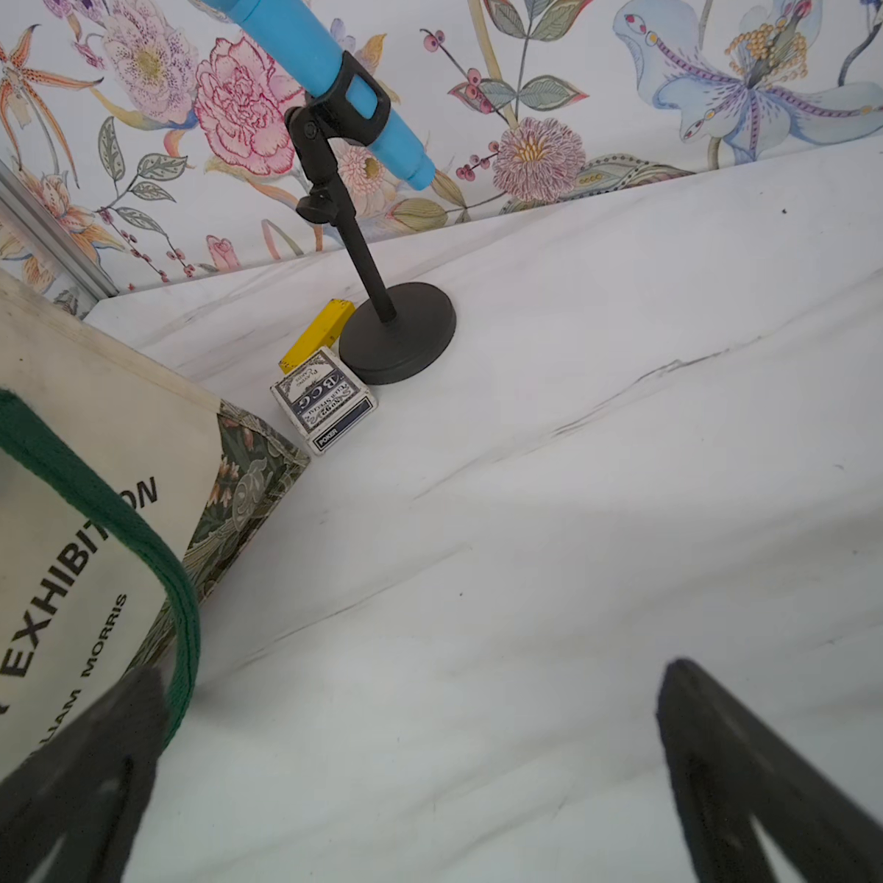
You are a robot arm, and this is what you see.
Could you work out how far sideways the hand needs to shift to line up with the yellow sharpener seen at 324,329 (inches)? From here, 3.2 inches left.
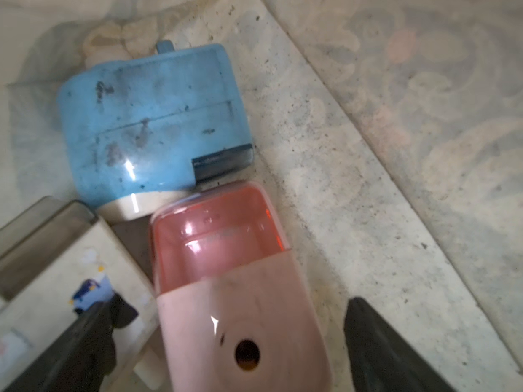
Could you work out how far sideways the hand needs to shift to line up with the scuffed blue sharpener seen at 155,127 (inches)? From here, 1.2 inches left.
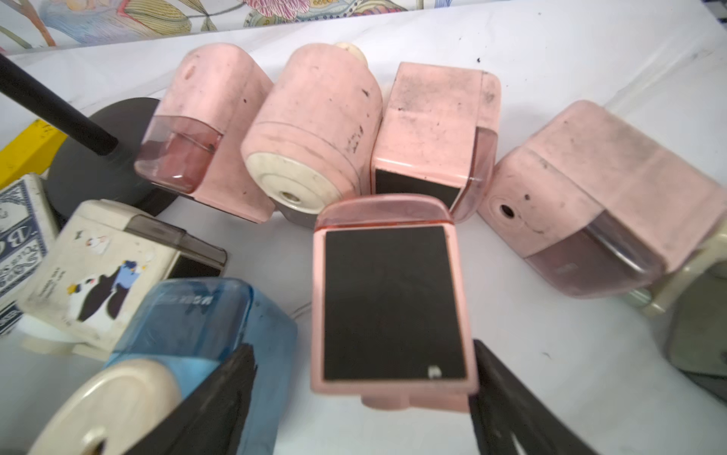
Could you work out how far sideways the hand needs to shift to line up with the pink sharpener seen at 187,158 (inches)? From here, 3.0 inches left.
